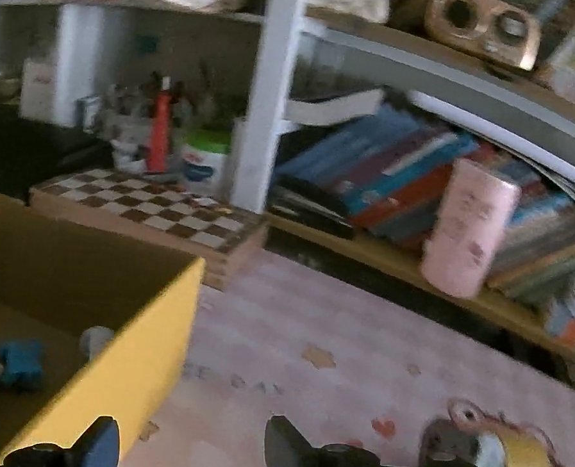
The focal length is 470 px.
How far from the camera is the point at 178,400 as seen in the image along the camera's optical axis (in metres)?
0.35

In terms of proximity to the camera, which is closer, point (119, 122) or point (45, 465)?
point (45, 465)

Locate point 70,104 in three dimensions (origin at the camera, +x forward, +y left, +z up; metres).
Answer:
(0.796, 0.385, 0.252)

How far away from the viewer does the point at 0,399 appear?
28.5cm

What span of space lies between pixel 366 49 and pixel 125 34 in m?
0.49

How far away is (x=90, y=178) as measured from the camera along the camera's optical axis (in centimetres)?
61.3

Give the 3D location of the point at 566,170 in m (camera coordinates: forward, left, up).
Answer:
(0.553, -0.373, 0.096)

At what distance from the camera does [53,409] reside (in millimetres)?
170

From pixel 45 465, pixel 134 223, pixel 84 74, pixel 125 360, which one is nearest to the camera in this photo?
pixel 45 465

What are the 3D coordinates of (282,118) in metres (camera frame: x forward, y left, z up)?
(0.629, 0.003, 0.154)

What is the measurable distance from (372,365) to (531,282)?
317 mm

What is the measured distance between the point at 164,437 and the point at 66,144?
1.739ft

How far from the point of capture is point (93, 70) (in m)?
0.82

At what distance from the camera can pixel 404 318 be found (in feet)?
1.89

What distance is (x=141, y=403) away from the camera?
0.29 meters

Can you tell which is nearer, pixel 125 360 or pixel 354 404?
pixel 125 360

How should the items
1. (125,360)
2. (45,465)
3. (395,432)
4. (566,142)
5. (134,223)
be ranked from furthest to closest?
(566,142)
(134,223)
(395,432)
(125,360)
(45,465)

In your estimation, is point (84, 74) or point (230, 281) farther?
point (84, 74)

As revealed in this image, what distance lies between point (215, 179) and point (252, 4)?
0.27 metres

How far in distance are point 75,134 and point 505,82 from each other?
2.084 ft

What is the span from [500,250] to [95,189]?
55.9 centimetres

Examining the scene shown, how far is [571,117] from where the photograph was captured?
1.663 ft

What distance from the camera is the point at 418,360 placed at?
498 mm
